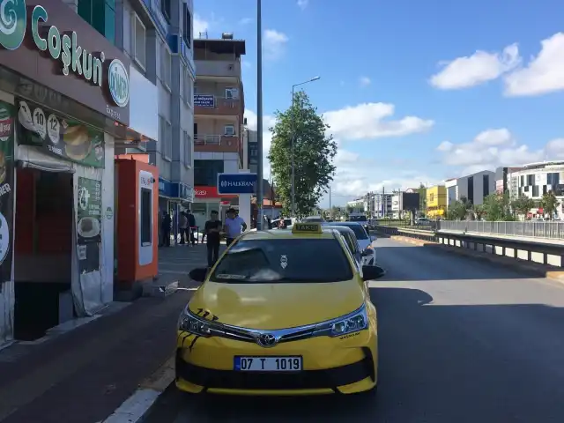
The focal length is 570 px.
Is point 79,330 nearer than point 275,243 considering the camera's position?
No

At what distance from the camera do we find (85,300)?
9008mm

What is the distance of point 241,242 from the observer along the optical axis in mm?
6691

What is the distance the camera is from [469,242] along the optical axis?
1184 inches

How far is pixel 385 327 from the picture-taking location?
8633mm

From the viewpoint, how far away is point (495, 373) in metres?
6.12

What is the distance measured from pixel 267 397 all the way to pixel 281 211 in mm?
57882

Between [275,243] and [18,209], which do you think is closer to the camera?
[275,243]

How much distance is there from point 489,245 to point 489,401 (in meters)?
24.3

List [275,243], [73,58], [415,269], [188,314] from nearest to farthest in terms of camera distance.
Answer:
[188,314] → [275,243] → [73,58] → [415,269]

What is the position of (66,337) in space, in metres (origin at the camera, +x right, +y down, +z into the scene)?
(-2.82, 1.65, 7.50)

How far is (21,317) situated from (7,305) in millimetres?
2454

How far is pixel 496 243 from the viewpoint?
2392 centimetres

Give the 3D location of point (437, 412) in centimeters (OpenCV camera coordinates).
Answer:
(133, 173, 491)

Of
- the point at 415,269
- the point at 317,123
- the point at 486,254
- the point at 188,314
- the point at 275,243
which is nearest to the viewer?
the point at 188,314

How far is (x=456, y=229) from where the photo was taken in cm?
3725

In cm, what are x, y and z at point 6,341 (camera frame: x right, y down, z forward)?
(-333, 157, 693)

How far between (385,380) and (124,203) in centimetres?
675

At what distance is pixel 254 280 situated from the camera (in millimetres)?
5809

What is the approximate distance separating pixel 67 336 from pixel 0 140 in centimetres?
267

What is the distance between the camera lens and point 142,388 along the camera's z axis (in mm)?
5367

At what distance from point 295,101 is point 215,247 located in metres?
43.0
